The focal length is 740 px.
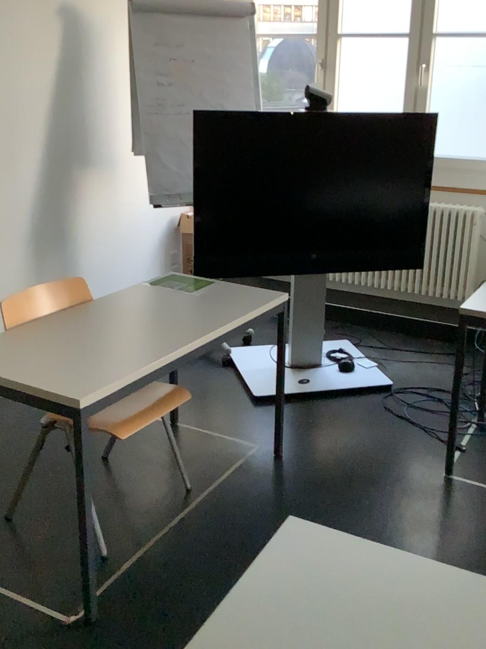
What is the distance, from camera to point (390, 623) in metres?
1.24

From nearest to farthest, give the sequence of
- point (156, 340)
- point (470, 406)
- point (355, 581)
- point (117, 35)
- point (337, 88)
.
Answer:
point (355, 581)
point (156, 340)
point (470, 406)
point (117, 35)
point (337, 88)

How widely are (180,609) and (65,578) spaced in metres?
0.41

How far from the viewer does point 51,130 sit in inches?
145

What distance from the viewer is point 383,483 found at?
3028 millimetres

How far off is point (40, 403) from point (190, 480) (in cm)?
105

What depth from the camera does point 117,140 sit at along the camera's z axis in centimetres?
424

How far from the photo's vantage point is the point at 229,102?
4099mm

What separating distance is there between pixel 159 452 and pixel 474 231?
8.43ft

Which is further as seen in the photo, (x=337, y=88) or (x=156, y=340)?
(x=337, y=88)

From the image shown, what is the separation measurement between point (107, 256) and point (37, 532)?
198 centimetres

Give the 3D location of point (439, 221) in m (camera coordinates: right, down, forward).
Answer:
(1.24, -0.65, 4.63)

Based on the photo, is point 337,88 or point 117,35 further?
point 337,88

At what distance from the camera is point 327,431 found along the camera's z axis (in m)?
3.47

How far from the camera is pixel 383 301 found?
15.8 ft

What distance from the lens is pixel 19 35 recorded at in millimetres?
3405

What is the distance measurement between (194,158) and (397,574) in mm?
2774

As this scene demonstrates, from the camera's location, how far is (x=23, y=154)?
3.55 metres

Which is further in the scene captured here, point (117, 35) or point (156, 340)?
point (117, 35)

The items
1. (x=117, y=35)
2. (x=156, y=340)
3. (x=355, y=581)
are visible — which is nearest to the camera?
(x=355, y=581)

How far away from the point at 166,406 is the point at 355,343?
7.51ft

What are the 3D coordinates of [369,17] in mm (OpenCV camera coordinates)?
(806, -1953, 4604)

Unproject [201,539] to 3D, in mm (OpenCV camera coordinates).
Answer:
(-144, 752, 2657)
